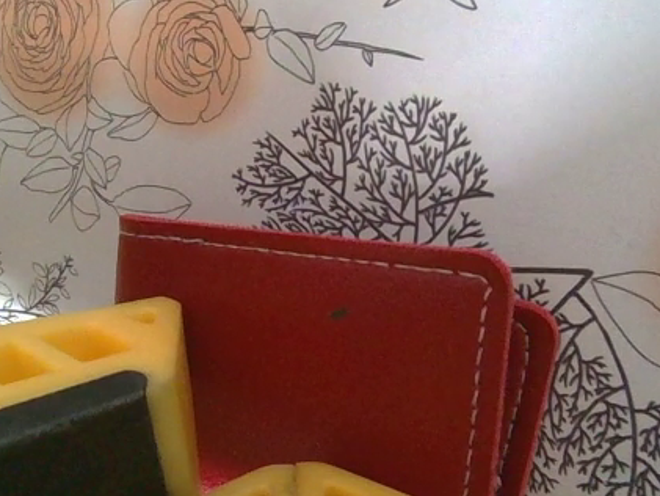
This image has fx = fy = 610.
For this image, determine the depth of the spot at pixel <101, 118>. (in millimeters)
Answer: 127 mm
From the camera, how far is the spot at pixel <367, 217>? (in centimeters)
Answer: 10.3 cm
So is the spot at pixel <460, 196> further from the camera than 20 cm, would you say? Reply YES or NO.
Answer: NO
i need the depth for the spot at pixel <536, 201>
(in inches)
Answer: 3.6 in
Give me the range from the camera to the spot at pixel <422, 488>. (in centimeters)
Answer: 9.2 cm
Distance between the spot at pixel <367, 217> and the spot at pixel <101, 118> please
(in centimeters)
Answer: 6.4 cm
